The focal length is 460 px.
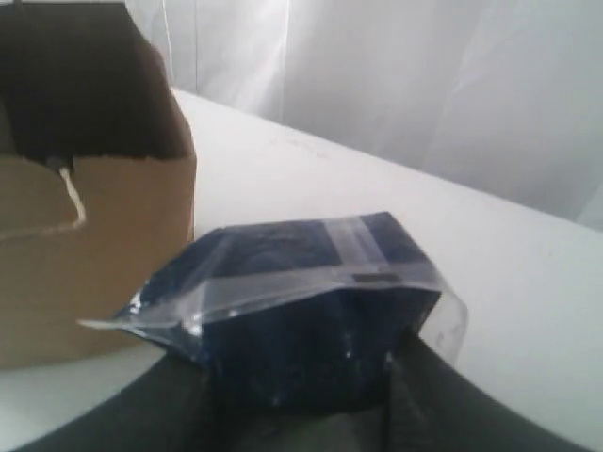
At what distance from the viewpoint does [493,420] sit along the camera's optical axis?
0.067m

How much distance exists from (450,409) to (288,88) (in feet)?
2.239

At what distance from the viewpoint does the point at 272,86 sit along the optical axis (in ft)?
2.395

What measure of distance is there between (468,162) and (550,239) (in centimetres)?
15.5

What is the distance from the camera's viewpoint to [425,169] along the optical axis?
744 millimetres

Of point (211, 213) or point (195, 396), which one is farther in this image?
point (211, 213)

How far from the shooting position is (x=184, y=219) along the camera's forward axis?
0.986 ft

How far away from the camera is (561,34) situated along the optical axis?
551 millimetres

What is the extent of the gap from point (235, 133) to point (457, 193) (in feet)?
1.118

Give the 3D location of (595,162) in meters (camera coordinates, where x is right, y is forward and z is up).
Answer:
(0.403, 0.635, 0.051)

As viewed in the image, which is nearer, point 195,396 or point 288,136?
point 195,396

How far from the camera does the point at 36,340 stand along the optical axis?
0.362m

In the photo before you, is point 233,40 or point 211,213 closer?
point 211,213

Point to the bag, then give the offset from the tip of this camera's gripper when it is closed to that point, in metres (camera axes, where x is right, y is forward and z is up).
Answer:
[84, 254], offset (-0.131, 0.168, 0.001)

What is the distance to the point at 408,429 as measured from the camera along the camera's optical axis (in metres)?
0.078

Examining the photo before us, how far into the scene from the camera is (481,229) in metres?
0.637

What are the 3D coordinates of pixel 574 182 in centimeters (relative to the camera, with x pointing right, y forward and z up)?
(39.1, 66.4, 2.5)

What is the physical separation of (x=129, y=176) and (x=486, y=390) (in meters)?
0.421
